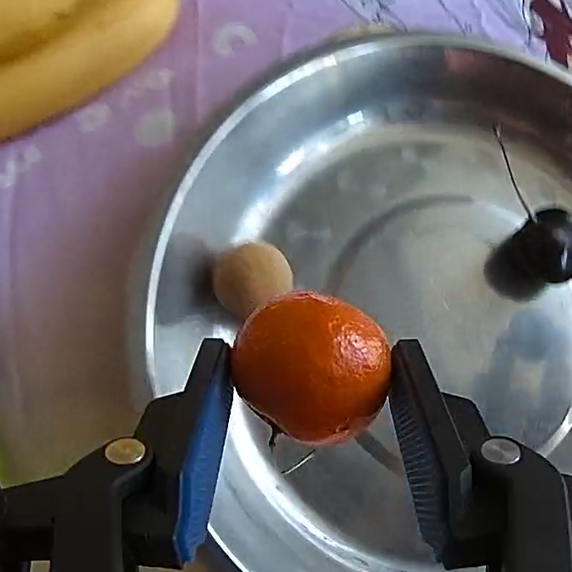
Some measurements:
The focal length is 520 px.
Prompt: What gripper opening do I need for the tangerine near column 310, row 359? No need to be exact.
Response: 3 centimeters

Prompt: Next: the tangerine near column 310, row 359 or the small brown fruit near column 254, row 275, which is closer to the camera?
Response: the tangerine

